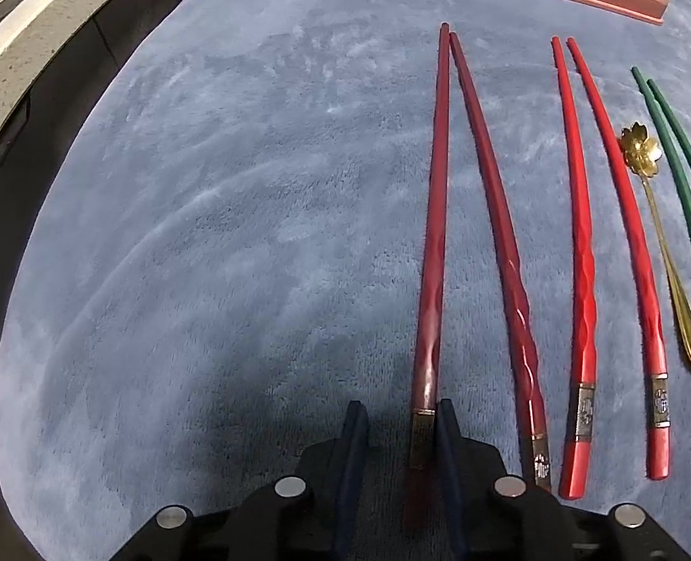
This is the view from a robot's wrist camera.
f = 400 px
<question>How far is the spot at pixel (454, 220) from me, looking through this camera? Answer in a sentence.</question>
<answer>Seen from the camera, the spot at pixel (454, 220) lies at a depth of 141 millimeters.</answer>
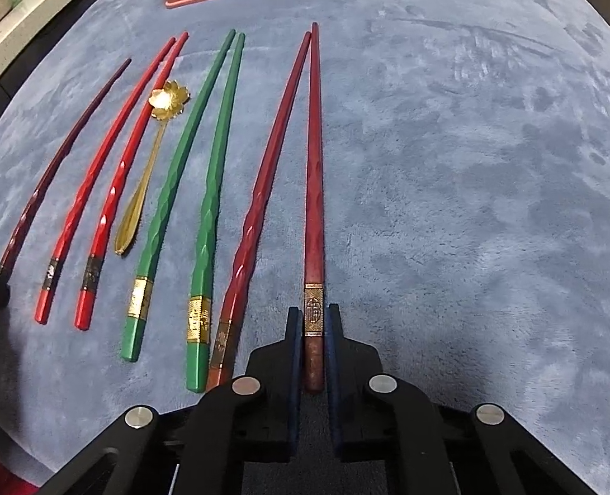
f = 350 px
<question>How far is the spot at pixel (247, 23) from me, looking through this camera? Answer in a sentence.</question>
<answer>Seen from the camera, the spot at pixel (247, 23) lies at a depth of 234 millimeters.</answer>
